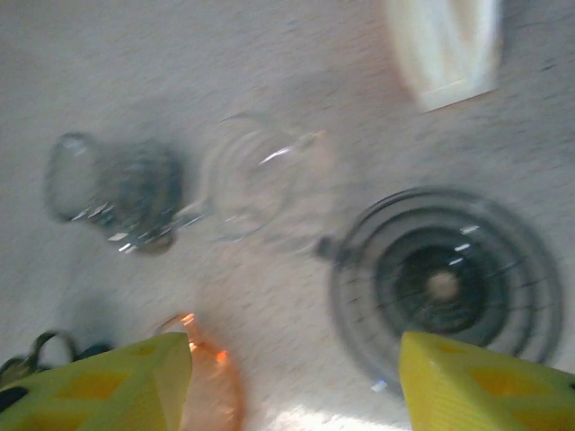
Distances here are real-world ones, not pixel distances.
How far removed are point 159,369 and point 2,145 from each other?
65.6cm

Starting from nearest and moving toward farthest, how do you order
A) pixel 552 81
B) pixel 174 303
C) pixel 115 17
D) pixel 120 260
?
pixel 552 81, pixel 174 303, pixel 120 260, pixel 115 17

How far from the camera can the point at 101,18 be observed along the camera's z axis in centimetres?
46.4

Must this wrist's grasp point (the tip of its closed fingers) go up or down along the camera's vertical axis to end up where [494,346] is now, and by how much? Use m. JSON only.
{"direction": "down", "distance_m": 0.047}

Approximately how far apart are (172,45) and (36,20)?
323 millimetres

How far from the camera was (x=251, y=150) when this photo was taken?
32.7 cm

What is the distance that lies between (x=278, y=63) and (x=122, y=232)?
20.3cm

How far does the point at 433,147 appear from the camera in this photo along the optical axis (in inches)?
9.97

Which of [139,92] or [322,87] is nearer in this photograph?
[322,87]

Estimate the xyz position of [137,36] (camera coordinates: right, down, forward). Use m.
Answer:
(-0.185, -0.223, 0.424)

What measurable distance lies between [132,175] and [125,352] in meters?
0.255

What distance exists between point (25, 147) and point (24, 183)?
5.6cm

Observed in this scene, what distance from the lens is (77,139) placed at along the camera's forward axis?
0.320 meters

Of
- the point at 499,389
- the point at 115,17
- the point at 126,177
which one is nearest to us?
the point at 499,389

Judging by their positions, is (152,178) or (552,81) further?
(152,178)

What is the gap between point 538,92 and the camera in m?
0.227

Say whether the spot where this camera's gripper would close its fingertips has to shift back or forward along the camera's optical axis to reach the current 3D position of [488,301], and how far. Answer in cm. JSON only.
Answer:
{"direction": "forward", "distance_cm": 13.4}

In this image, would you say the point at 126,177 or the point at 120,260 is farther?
the point at 120,260

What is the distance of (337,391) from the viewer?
26.5 centimetres

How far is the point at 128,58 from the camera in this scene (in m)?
0.427

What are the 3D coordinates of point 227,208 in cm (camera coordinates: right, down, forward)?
(-5.7, -1.0, 33.2)

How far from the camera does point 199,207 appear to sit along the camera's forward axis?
1.143 feet

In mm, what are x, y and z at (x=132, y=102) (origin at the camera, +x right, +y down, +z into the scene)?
(-185, -138, 414)

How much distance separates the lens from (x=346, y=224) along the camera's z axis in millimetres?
277

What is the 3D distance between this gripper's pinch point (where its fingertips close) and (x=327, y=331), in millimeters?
191

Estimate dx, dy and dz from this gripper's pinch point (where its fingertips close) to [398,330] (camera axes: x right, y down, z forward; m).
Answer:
(0.077, 0.045, 0.157)

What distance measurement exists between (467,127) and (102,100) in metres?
0.420
